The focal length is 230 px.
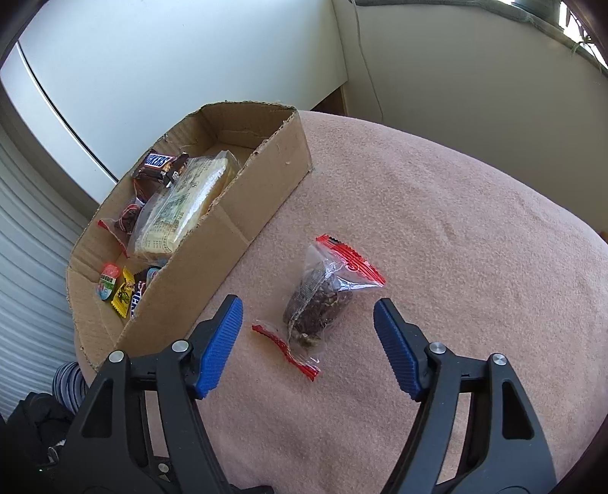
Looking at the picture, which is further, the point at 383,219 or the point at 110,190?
the point at 110,190

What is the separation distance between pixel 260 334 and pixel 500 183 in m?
0.240

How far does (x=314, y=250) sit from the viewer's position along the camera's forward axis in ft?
0.491

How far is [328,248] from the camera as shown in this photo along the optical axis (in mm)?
147

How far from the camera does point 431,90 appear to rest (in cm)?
41.8

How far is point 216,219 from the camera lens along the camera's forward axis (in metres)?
0.137

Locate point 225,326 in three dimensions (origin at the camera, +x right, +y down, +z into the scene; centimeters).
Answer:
(-3.3, 3.7, 9.0)

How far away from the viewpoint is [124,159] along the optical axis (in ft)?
0.771

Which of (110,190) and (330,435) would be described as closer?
(330,435)

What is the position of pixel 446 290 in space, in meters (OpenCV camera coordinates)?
(0.093, 0.033, 0.131)

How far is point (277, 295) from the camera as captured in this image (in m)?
0.158

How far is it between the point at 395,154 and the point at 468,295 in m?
0.138

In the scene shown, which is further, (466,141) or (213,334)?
(466,141)

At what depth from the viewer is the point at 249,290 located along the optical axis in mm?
164

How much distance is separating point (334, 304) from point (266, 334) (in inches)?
2.06

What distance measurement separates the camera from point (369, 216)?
0.172m

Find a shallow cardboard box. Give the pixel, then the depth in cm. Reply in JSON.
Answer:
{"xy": [243, 212], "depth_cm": 15.7}

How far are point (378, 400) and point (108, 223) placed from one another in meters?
0.296
